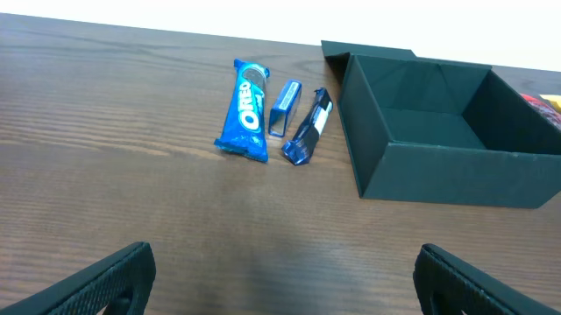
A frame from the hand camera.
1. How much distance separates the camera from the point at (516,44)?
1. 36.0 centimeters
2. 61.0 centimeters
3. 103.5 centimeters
2
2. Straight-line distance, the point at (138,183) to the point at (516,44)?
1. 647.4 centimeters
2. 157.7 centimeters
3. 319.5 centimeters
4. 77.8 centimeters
4
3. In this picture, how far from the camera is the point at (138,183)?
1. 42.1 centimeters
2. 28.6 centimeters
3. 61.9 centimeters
2
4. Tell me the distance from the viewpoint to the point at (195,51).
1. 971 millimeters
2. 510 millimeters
2
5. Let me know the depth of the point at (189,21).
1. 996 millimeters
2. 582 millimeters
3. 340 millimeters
2
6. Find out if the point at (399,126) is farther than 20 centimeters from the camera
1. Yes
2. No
1
